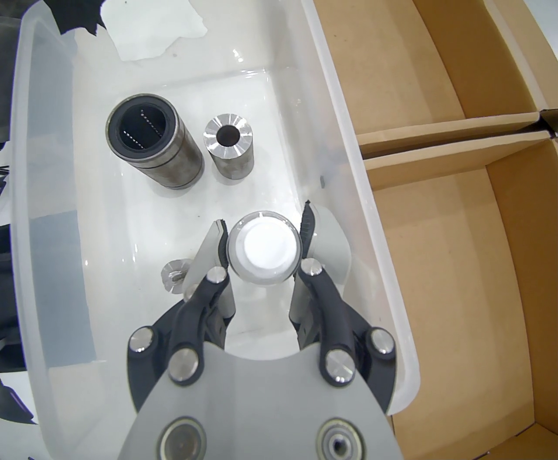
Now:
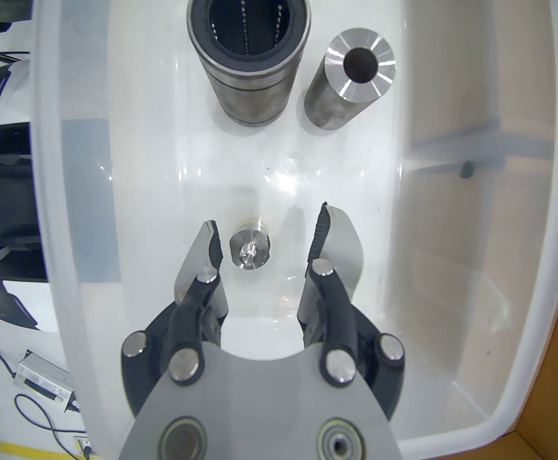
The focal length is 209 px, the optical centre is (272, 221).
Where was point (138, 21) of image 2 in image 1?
[93, 136]
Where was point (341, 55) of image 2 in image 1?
[214, 132]
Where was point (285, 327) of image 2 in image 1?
[241, 351]
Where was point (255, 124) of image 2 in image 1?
[182, 187]
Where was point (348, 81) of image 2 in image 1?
[222, 147]
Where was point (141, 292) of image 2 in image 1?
[108, 341]
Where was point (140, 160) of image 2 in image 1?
[101, 230]
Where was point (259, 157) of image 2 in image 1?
[190, 209]
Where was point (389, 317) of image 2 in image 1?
hidden
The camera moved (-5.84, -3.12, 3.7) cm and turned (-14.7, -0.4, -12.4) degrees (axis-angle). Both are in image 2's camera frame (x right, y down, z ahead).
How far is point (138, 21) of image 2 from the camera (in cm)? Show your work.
Match in image 1: (93, 136)
Lens distortion: too large to triangulate
Depth ≈ 13.5 cm
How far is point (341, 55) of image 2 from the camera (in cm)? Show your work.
Match in image 1: (214, 132)
Lens distortion: too large to triangulate
Depth ≈ 9.9 cm
